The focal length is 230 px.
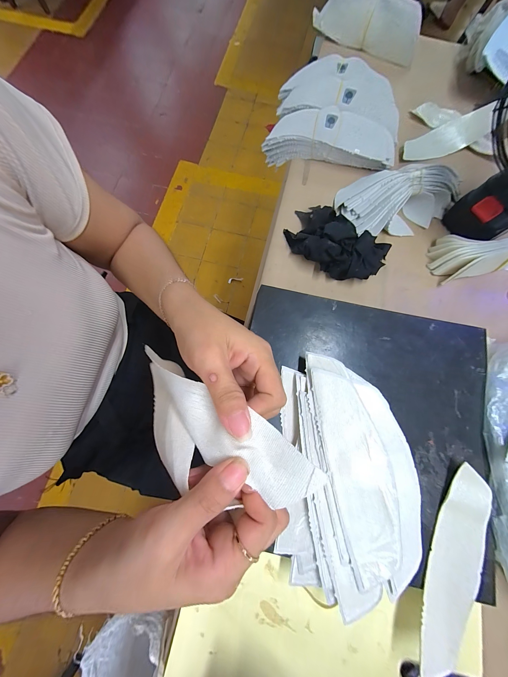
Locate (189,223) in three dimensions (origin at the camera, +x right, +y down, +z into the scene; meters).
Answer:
(-0.344, -0.618, 1.233)

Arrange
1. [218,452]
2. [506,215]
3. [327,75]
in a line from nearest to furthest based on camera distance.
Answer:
[218,452], [506,215], [327,75]

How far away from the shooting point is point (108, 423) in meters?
0.34

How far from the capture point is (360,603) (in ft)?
0.68

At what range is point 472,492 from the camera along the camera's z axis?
0.24 m

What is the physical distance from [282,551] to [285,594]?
0.06 m

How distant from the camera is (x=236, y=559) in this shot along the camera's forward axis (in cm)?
13.1

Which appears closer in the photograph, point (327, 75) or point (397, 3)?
point (327, 75)

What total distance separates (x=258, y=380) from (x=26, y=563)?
258 mm

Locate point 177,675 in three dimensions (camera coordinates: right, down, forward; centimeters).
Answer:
(-7.6, 33.5, 22.9)

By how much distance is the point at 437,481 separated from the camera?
0.26m

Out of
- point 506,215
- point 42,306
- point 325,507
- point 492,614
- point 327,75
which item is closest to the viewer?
point 42,306

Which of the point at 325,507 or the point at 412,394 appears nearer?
the point at 325,507

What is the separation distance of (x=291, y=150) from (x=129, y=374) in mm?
451

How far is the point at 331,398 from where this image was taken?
24.3cm

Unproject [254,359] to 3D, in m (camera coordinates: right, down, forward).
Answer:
(0.001, 0.015, 0.165)

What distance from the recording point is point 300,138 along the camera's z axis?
1.212ft

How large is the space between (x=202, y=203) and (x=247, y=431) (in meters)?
1.39

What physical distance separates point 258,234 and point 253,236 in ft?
0.10

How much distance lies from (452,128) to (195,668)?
829 mm

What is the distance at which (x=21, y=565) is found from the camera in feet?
0.65

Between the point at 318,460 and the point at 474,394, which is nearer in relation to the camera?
the point at 318,460

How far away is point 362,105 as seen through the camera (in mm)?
368
